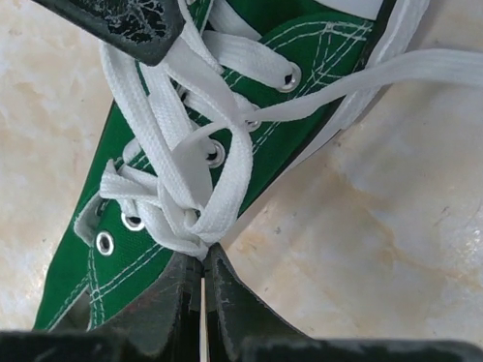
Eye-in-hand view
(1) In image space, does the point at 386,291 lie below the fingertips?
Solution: yes
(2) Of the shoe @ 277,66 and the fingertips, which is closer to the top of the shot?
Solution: the shoe @ 277,66
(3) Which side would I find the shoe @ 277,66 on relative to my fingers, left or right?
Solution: right
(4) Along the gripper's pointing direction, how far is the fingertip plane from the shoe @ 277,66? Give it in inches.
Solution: 1.2 inches
